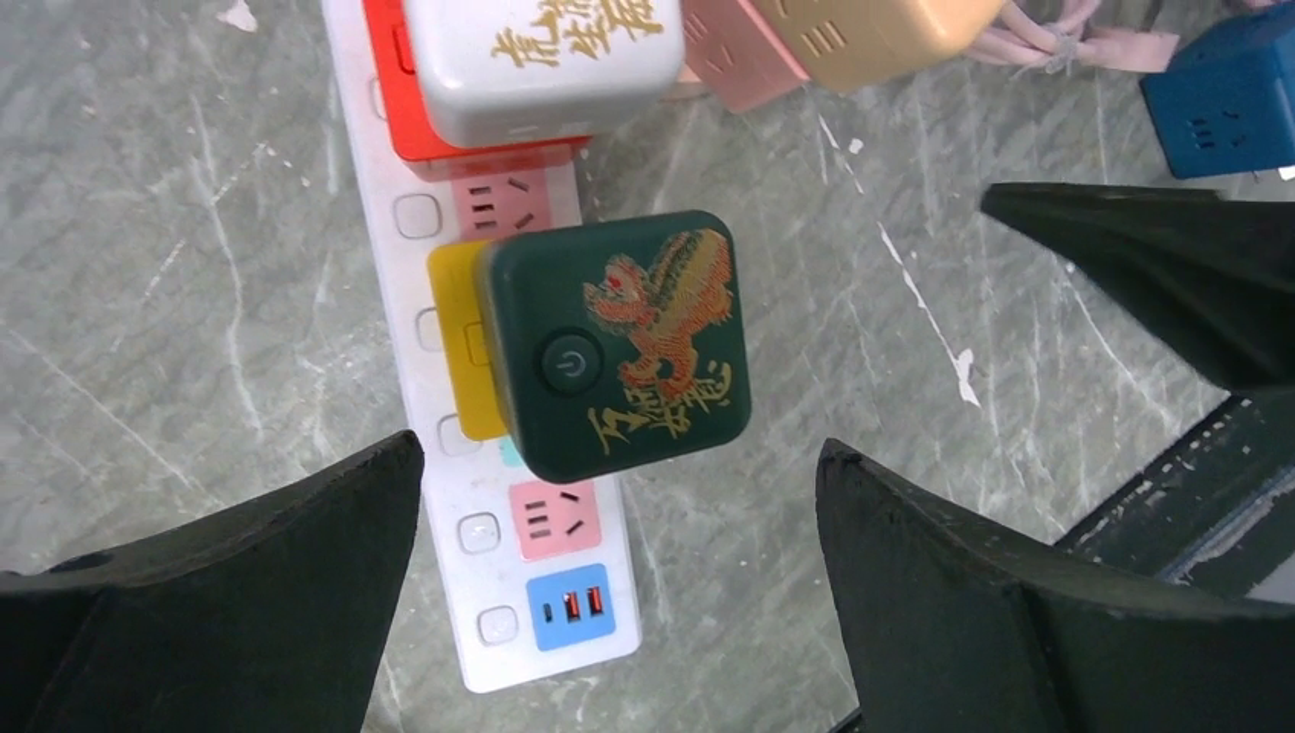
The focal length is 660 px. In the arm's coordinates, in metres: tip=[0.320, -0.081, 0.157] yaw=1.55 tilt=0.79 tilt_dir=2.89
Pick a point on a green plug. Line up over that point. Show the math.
Green plug: pixel (620, 344)
Going straight down, the gripper lands at: (618, 447)
Offset right in the picture: about 0.001 m
Offset up in the picture: about 0.024 m
Picture right, in the arm's axes = (cos(yaw), sin(yaw)) = (cos(1.55), sin(1.55)) = (0.021, 1.000)
Picture up, in the arm's axes = (-sin(yaw), cos(yaw)) = (-1.000, 0.021)
Move = offset right * picture right + offset up * picture up = 0.001 * (0.021, 1.000) + 0.024 * (-1.000, 0.021) = (-0.024, 0.002) m
Target = tip + move = (0.320, -0.081) + (-0.024, 0.002) = (0.296, -0.079) m
Length of the move = sqrt((-0.024)^2 + 0.002^2) = 0.024 m
Lined up before the move (within 0.02 m)? 0.024 >= 0.02, so no
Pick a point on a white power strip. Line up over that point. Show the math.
White power strip: pixel (486, 588)
Going straight down, the gripper lands at: (618, 447)
Offset right in the picture: about -0.032 m
Offset up in the picture: about -0.087 m
Picture right, in the arm's axes = (cos(yaw), sin(yaw)) = (cos(1.55), sin(1.55)) = (0.021, 1.000)
Picture up, in the arm's axes = (-sin(yaw), cos(yaw)) = (-1.000, 0.021)
Move = offset right * picture right + offset up * picture up = -0.032 * (0.021, 1.000) + (-0.087) * (-1.000, 0.021) = (0.086, -0.034) m
Target = tip + move = (0.320, -0.081) + (0.086, -0.034) = (0.406, -0.115) m
Length of the move = sqrt(0.086^2 + (-0.034)^2) = 0.092 m
Lined up before the move (within 0.02 m)? 0.092 >= 0.02, so no
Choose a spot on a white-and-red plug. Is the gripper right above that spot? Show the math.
White-and-red plug: pixel (526, 69)
Going straight down, the gripper lands at: (618, 447)
Offset right in the picture: about -0.021 m
Offset up in the picture: about 0.080 m
Picture right, in the arm's axes = (cos(yaw), sin(yaw)) = (cos(1.55), sin(1.55)) = (0.021, 1.000)
Picture up, in the arm's axes = (-sin(yaw), cos(yaw)) = (-1.000, 0.021)
Move = offset right * picture right + offset up * picture up = -0.021 * (0.021, 1.000) + 0.080 * (-1.000, 0.021) = (-0.080, -0.019) m
Target = tip + move = (0.320, -0.081) + (-0.080, -0.019) = (0.240, -0.100) m
Length of the move = sqrt((-0.080)^2 + (-0.019)^2) = 0.082 m
Lined up (within 0.02 m)? 0.082 >= 0.02, so no
